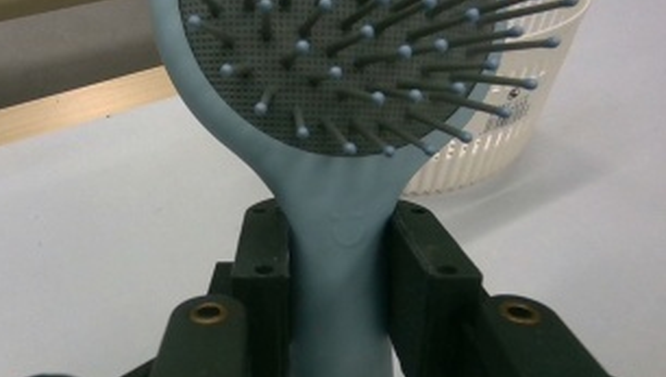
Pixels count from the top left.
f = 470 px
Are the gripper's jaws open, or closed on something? The jaws are closed on the handle between them.
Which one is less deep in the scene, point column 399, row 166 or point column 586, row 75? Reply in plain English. Of point column 399, row 166 and point column 586, row 75, the shallower in depth is point column 399, row 166.
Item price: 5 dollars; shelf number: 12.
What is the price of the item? 5 dollars
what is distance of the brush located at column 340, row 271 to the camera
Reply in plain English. In this image, the depth of the brush located at column 340, row 271 is roughly 0.090 m.
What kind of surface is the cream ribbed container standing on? It is standing on a plain, whitish flat surface.
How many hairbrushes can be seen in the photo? There is one hairbrush.
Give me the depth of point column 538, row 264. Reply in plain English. The camera is separated from point column 538, row 264 by 0.264 m.
